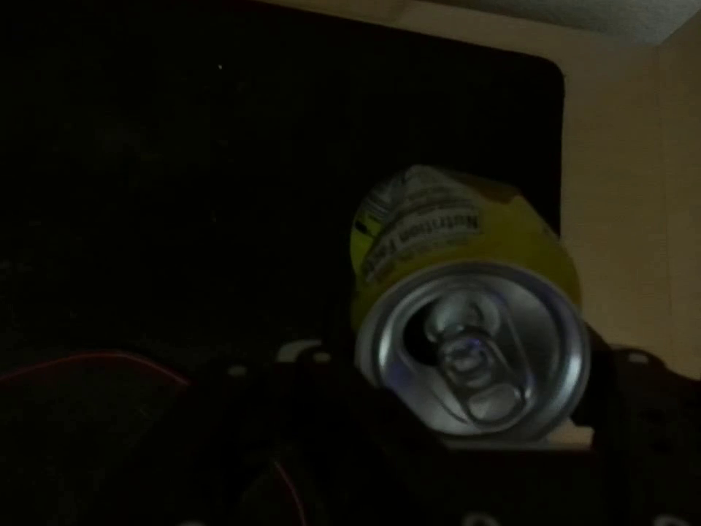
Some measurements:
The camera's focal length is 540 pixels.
depth from camera for the yellow soda can at 469,302
Measure in meters. Answer in JSON. Answer: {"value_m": 0.138}
Depth of the spot at 28,459 from the viewer in meters? Answer in JSON. Answer: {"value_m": 0.269}
From the camera, how far is the spot at 640,291 in meters? Answer in JSON. Answer: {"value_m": 0.340}
Check which of the spot at 591,248 and the spot at 456,365 is farther from the camera. Answer in JSON. Answer: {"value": "spot at 591,248"}
